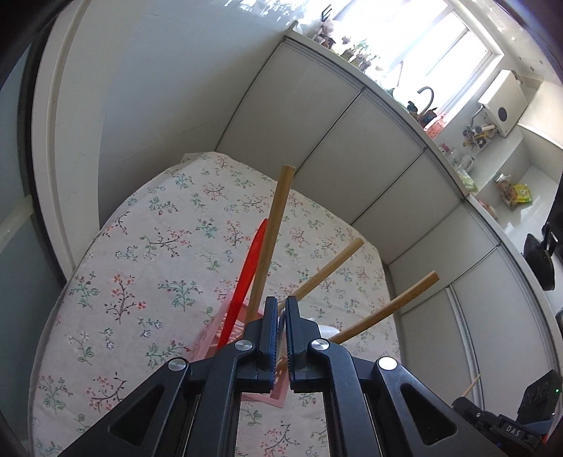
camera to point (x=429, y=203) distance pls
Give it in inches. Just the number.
37.4

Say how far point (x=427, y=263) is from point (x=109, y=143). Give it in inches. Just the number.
52.7

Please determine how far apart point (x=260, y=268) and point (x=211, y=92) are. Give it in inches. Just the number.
24.9

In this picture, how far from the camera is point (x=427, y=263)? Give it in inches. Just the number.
38.9

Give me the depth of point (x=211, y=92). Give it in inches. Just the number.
19.9

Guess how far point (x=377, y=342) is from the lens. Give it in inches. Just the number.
15.7

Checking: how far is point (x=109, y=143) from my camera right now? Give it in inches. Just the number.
10.2

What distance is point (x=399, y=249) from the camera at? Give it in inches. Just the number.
46.5

